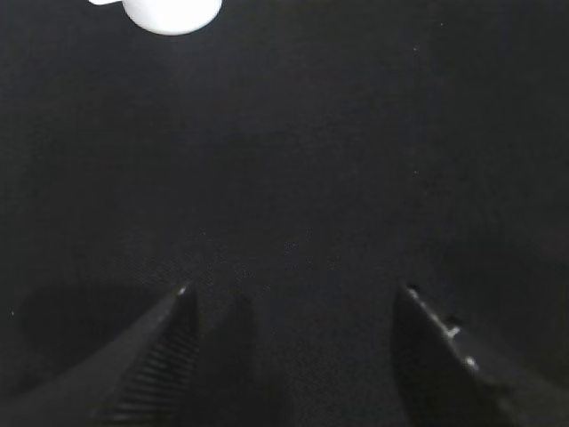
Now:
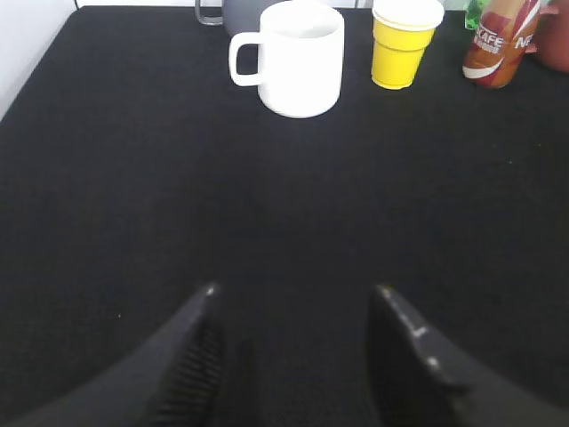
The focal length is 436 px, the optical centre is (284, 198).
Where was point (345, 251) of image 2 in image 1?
[261, 186]
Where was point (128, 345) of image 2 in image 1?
[35, 349]
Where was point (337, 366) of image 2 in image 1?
[272, 312]
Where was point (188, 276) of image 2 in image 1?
[89, 254]
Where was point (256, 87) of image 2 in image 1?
[120, 3]
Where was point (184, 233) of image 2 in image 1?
[72, 204]
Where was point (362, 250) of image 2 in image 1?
[279, 181]
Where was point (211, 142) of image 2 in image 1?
[80, 85]
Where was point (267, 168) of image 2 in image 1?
[156, 105]
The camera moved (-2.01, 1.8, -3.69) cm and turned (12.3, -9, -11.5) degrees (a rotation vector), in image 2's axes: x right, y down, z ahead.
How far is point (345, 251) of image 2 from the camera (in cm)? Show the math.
Match in image 1: (261, 186)
Lens distortion: small
Without the rotation = (261, 186) rotated by (-12.3, 9, 11.5) degrees = (323, 283)
Parallax in y = 283 - 251 = 32 px
Pixels from centre = 283 - 198 = 85 px
Depth = (focal length * move down - pixels from centre * move ahead) / parallax = (436 * 1.8 - 85 * (-3.69)) / 32 = (784.8 - (-313.65)) / 32 = 1098.45 / 32 = 34.3 cm
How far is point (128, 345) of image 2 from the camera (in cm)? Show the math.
Match in image 1: (35, 349)
Lens distortion: small
Without the rotation = (35, 349) rotated by (-12.3, 9, 11.5) degrees = (68, 397)
Parallax in x = 68 - 128 = -60 px
Pixels from centre = 68 - 284 = -216 px
Depth = (focal length * move right - pixels from centre * move ahead) / parallax = (436 * (-2.01) - (-216) * (-3.69)) / (-60) = (-876.36 - 797.04) / (-60) = -1673.4 / (-60) = 27.9 cm
